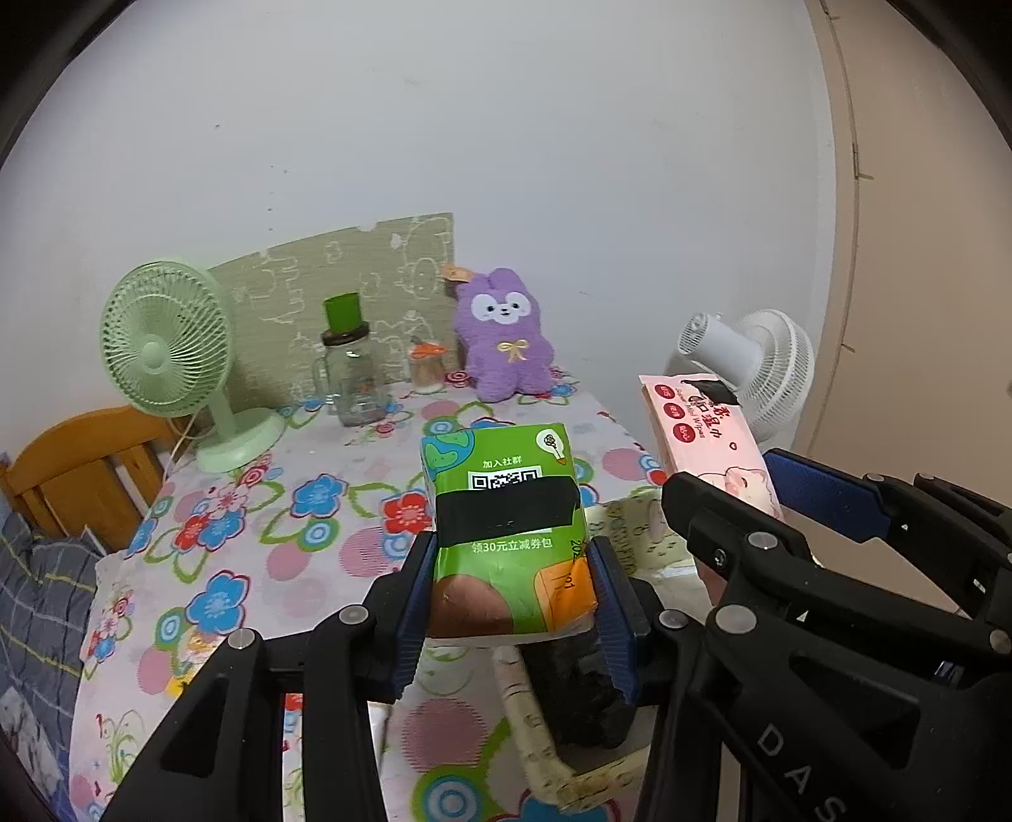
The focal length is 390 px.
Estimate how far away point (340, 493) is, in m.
0.41
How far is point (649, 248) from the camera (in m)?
0.66
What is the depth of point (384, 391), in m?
0.55
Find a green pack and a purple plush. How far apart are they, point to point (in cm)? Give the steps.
Green pack: pixel (529, 580), depth: about 10.0 cm
Purple plush: pixel (497, 320), depth: about 55.1 cm
Gap in the image plane: about 21.5 cm
Depth gap = 55.1 - 10.0 = 45.1 cm
Straight-line distance = sqrt(gap in the image plane^2 + depth gap^2) = sqrt(21.5^2 + 45.1^2) = 50.0 cm
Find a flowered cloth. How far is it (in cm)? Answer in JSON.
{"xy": [283, 540], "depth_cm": 34.8}
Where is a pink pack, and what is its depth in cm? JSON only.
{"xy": [704, 437], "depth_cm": 12.5}
